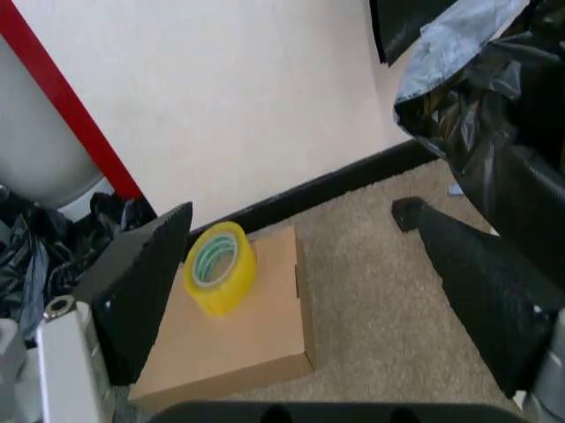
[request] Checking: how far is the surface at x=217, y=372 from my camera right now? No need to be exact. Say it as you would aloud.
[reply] Forty-three centimetres
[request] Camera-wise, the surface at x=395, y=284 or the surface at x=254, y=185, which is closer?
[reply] The surface at x=395, y=284
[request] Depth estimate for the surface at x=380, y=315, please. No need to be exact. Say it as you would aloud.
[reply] Forty-five centimetres
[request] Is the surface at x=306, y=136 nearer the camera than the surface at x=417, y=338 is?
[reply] No
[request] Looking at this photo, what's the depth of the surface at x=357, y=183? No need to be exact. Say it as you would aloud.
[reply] Fifty-nine centimetres
